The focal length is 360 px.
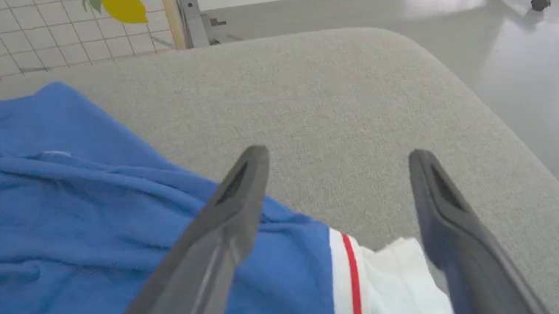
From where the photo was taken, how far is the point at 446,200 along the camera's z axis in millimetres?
84

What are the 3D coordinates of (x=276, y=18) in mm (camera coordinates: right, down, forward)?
(-9, -428, 1101)

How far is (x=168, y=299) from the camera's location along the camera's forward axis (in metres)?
0.07

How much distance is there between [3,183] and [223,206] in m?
0.26

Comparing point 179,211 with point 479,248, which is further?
point 179,211

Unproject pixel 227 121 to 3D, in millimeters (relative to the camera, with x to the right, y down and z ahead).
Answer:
(-43, -30, 317)

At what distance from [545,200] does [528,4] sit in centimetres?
128.4

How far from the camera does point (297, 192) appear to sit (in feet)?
0.87

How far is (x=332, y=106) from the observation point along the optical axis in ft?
1.08

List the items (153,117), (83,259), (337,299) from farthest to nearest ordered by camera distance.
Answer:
(153,117)
(83,259)
(337,299)

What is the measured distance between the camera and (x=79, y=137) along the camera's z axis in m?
0.31

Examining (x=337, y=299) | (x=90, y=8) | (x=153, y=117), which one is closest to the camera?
(x=337, y=299)

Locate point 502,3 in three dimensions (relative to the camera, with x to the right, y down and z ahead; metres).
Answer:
(0.799, -0.549, 1.169)

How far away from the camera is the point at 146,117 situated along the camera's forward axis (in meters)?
0.33

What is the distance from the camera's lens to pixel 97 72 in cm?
38.4

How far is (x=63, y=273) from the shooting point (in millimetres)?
235

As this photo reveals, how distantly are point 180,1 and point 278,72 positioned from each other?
28.83 inches

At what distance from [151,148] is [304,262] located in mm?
156

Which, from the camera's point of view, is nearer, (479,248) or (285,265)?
(479,248)

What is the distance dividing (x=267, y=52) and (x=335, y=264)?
25.9cm

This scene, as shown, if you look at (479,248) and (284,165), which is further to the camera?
(284,165)

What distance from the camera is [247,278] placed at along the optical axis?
214mm

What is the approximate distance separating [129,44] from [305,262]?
2.718ft
